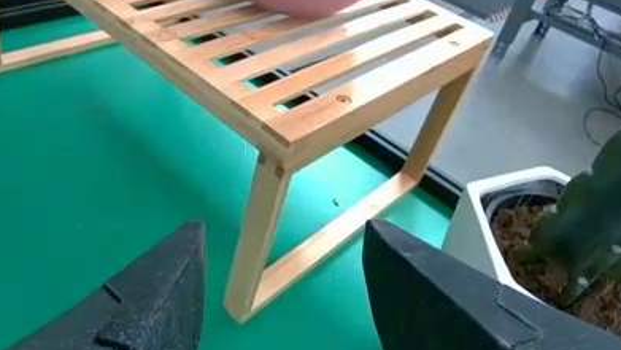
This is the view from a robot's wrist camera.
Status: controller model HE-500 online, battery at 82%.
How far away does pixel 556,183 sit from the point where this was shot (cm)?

32.2 cm.

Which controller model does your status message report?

The controller model is HE-500.

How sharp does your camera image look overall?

Slightly soft and blurry.

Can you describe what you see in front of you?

A slatted piece of light wooden furniture stands on a green surface, with the bottom of a pink object resting on top of it. To the right is a white angular pot holding a green plant in brown material, and a grey floor is visible in the background. Two dark gripper fingers reach in from the bottom of the view.

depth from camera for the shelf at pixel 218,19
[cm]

36.0 cm.

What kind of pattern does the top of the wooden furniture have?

It is made of parallel wooden slats with gaps between them.

